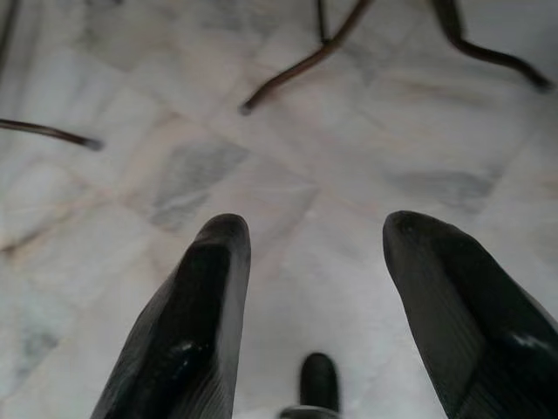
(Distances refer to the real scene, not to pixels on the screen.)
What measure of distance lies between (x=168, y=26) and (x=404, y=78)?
0.62m

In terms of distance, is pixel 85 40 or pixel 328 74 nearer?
pixel 328 74

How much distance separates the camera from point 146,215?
795mm

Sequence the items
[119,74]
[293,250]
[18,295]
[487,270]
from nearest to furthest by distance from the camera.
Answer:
1. [487,270]
2. [293,250]
3. [18,295]
4. [119,74]

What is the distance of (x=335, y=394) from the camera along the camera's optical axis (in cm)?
58.0

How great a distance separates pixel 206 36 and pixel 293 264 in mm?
628

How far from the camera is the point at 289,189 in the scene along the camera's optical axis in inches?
30.19

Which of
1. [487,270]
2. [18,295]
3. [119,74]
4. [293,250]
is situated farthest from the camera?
[119,74]

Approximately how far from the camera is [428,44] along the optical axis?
32.60 inches

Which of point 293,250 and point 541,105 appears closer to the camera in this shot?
point 293,250

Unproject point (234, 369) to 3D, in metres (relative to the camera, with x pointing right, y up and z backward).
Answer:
(-0.009, -0.033, -0.071)

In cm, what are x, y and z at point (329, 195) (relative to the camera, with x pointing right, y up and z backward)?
(10.8, 2.2, -75.3)

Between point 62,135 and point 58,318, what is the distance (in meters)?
0.41

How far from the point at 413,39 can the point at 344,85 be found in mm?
201

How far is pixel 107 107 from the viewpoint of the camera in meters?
0.89

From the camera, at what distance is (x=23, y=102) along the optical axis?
947 millimetres

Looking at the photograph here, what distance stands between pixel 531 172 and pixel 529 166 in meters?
0.01

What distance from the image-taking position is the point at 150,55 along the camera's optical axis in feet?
3.01

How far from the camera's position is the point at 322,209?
739 millimetres

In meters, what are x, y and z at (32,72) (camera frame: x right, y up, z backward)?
(-0.678, 0.371, -0.975)

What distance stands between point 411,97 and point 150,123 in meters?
0.62

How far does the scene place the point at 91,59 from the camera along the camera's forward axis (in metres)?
0.95

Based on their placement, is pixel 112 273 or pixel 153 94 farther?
pixel 153 94
